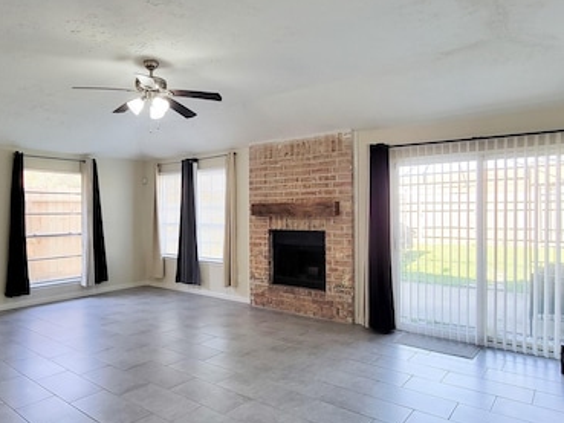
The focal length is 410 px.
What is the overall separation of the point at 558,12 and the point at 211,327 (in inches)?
176

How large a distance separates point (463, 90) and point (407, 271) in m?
2.13

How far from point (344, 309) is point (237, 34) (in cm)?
377

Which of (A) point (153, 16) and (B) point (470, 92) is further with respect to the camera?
(B) point (470, 92)

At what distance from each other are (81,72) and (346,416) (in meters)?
3.74

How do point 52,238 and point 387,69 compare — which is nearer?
point 387,69

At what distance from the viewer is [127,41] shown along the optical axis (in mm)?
3081

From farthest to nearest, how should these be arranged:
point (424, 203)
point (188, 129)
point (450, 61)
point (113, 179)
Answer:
1. point (113, 179)
2. point (188, 129)
3. point (424, 203)
4. point (450, 61)

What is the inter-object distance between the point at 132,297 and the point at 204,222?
181 cm

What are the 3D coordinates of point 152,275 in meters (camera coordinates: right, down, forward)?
(-2.65, 1.29, 7.94)

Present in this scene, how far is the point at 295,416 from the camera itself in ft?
9.73

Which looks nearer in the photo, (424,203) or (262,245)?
(424,203)

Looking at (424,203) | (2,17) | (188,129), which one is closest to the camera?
(2,17)

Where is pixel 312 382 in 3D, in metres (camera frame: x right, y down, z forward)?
(0.23, 1.48, 3.58)

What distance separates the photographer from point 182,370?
373 cm

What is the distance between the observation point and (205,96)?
10.9 feet

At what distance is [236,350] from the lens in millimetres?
4321

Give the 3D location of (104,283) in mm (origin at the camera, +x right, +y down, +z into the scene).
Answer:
(-3356, 1349, 7312)

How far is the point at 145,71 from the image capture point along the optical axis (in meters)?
3.69

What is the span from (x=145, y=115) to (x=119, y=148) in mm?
1798

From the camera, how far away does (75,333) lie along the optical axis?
4.73m

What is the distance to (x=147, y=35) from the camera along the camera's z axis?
3.00 metres

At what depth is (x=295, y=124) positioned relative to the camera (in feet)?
18.0
